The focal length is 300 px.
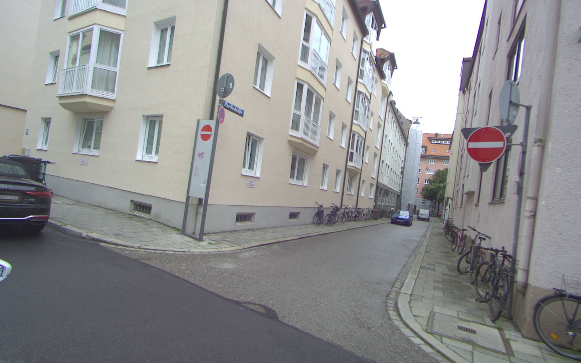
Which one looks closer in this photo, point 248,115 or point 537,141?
point 537,141

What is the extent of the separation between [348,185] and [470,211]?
28.7 feet

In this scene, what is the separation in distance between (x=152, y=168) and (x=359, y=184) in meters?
17.4

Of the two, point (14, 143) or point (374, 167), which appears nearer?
point (14, 143)

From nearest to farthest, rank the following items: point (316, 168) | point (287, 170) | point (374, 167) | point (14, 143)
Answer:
point (287, 170) < point (316, 168) < point (14, 143) < point (374, 167)

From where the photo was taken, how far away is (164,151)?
8523 mm

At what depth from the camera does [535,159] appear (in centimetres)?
465

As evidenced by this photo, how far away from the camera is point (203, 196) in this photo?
7.34m

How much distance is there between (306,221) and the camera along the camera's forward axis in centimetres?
1474

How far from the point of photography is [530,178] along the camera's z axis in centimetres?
485

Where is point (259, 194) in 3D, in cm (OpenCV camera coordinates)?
(-114, 15, 1066)

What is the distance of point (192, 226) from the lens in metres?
7.79

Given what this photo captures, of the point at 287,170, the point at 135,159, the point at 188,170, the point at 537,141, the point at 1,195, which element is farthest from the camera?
the point at 287,170

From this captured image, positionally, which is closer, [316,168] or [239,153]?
[239,153]

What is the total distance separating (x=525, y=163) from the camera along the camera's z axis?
15.1 ft

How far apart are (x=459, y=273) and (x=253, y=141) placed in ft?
23.9

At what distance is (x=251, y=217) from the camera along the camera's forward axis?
10.6 m

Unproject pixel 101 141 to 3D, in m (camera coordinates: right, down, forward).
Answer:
(-6.58, -1.61, 10.32)

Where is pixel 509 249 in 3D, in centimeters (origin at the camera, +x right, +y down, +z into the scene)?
(384, 101, 525)

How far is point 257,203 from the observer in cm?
1053

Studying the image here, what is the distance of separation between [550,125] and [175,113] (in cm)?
813

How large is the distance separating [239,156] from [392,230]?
13945 millimetres

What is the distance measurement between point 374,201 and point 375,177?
2364mm
